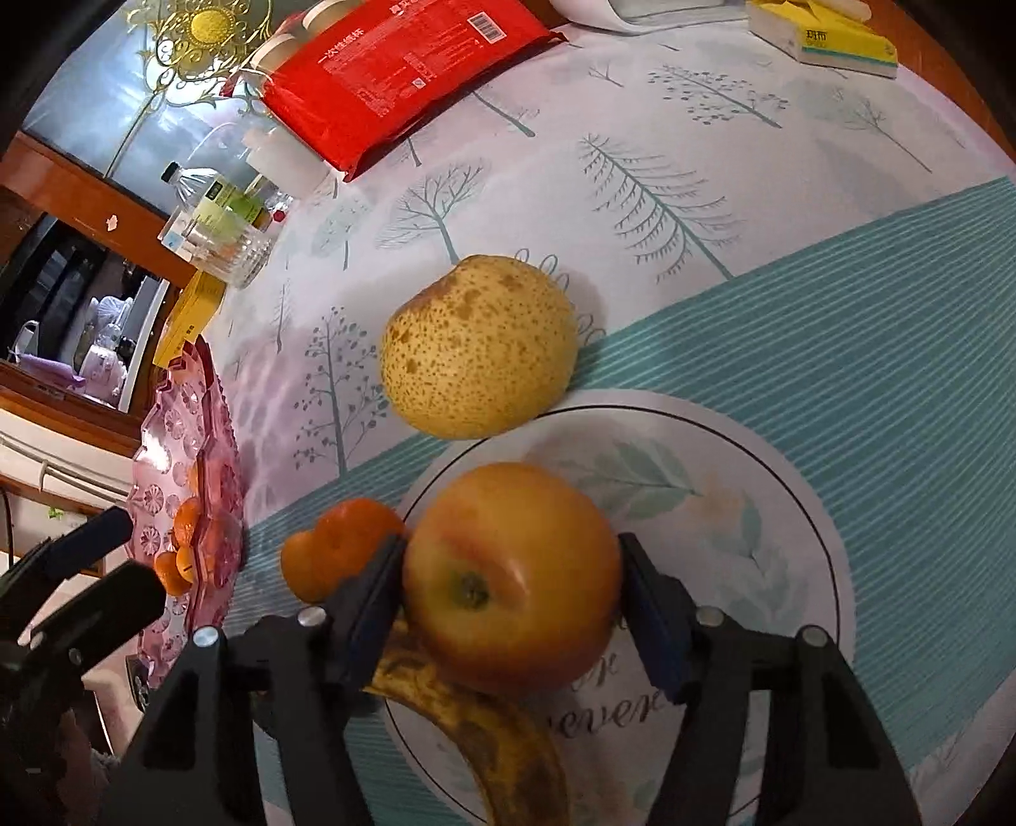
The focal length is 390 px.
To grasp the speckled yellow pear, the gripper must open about seven centimetres.
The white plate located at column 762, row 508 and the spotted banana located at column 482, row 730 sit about twelve centimetres from each other.
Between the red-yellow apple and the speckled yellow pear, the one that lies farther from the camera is the speckled yellow pear.
